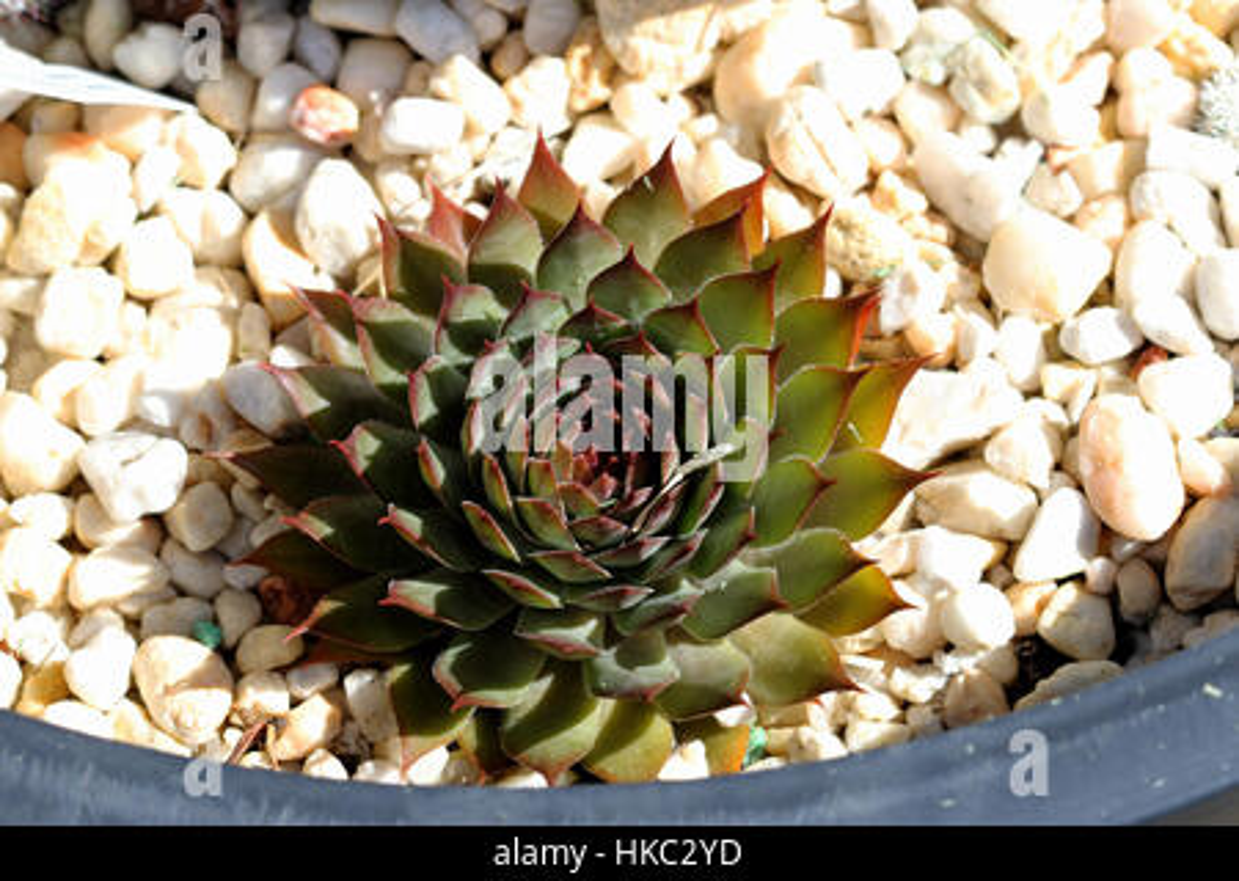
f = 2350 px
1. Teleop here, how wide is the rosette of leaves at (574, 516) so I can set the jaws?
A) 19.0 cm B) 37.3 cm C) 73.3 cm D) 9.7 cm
D)
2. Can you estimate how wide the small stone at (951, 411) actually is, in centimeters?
1.4 cm
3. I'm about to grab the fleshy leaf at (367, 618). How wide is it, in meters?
0.010 m
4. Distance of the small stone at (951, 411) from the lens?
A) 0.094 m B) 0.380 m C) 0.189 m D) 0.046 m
B)
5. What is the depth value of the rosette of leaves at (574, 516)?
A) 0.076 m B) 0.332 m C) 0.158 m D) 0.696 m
B)
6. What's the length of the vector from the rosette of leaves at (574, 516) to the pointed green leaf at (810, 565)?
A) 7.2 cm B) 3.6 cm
B)
